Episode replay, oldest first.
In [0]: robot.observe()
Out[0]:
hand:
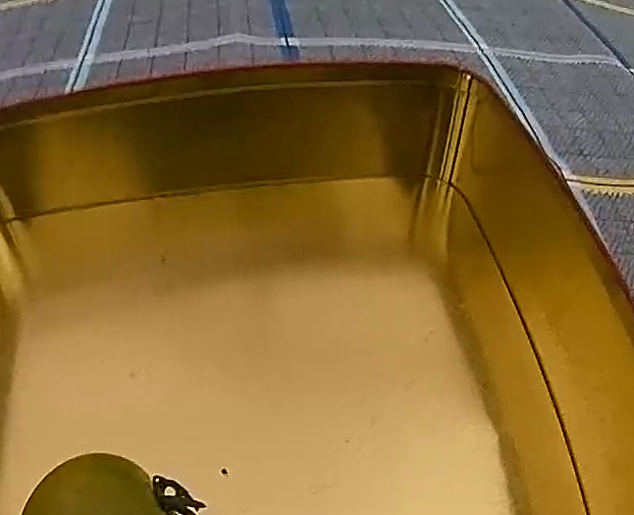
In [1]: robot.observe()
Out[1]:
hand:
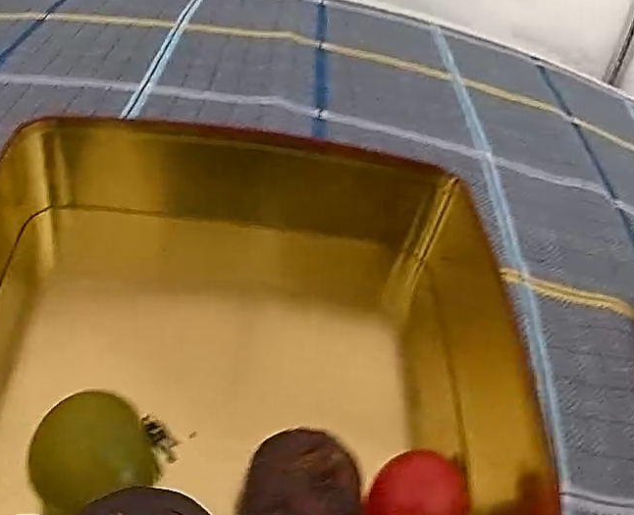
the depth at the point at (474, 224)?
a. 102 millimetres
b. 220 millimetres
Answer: b
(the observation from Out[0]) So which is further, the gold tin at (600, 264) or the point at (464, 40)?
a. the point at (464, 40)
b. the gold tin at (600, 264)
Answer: a
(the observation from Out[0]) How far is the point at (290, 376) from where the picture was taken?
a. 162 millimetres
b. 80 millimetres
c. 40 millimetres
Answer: a
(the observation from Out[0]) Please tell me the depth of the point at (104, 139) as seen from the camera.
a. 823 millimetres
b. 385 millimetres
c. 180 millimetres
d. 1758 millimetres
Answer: c
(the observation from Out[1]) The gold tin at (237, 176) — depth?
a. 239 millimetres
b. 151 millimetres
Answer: a
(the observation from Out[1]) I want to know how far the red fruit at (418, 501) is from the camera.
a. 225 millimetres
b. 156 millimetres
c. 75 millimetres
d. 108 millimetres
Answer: b
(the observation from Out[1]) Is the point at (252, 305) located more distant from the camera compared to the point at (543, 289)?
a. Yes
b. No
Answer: b
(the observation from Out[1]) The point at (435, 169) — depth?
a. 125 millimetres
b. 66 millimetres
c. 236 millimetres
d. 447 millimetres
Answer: c
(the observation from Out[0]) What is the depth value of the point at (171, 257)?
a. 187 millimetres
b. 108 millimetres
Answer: a
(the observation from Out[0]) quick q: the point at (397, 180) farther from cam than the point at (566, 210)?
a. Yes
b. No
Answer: a
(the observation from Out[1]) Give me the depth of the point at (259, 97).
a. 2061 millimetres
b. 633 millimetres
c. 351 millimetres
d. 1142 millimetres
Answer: c
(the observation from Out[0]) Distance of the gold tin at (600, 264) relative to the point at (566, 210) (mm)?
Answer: 18 millimetres.
